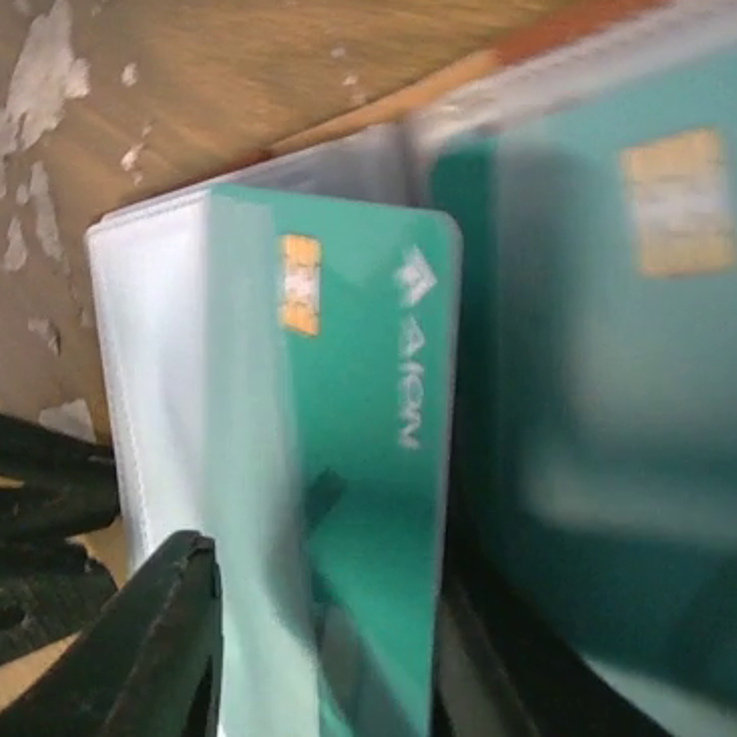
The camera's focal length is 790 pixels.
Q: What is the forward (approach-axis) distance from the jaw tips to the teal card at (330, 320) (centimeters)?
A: Projected onto the approach axis, the distance from the fingertips to the teal card at (330, 320) comes to 0.8cm.
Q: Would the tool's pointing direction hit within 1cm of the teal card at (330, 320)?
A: No.
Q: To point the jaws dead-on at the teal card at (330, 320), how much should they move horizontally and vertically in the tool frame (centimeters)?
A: The sideways and vertical offset from the gripper's axis to the teal card at (330, 320) is 0.2cm right and 3.0cm up.
